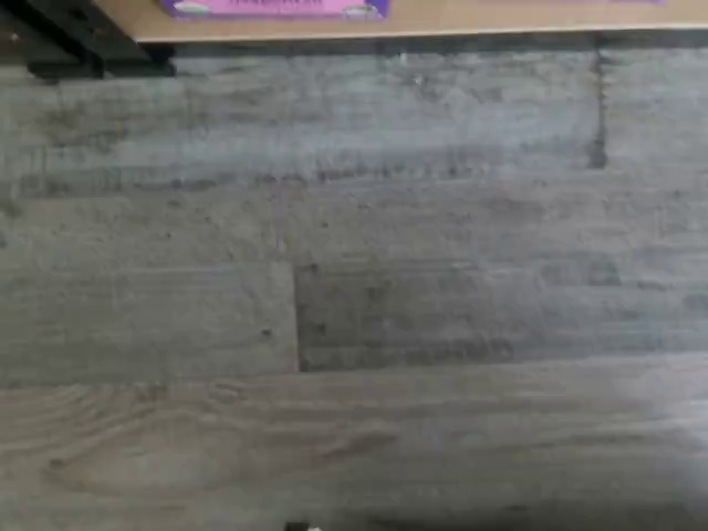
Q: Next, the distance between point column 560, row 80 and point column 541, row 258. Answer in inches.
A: 5.3 inches
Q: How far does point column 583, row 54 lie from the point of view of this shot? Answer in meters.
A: 0.507 meters
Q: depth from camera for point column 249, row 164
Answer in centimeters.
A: 50.8 centimeters
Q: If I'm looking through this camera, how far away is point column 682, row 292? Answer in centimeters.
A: 51.0 centimeters
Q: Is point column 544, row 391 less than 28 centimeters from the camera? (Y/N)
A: N
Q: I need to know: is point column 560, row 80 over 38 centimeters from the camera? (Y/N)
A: Y
